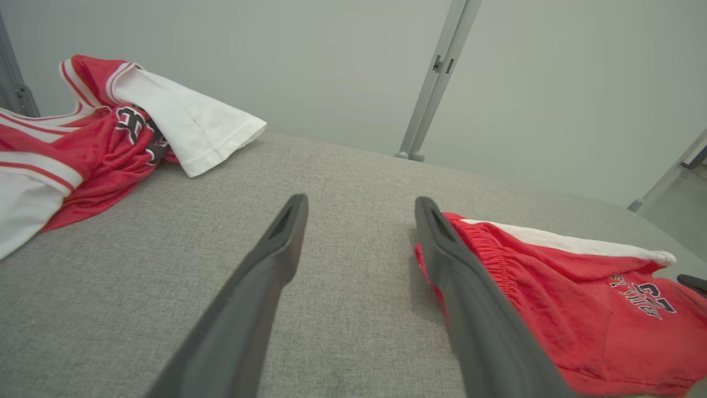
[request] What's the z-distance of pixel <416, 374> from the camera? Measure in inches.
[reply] 6.6
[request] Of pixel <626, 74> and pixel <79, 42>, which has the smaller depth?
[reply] pixel <79, 42>
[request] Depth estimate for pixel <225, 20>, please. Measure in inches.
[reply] 21.6
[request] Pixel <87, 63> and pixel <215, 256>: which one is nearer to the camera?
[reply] pixel <215, 256>
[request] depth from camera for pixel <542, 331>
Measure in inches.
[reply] 6.9
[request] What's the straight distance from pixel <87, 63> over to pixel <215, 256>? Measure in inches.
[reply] 9.2
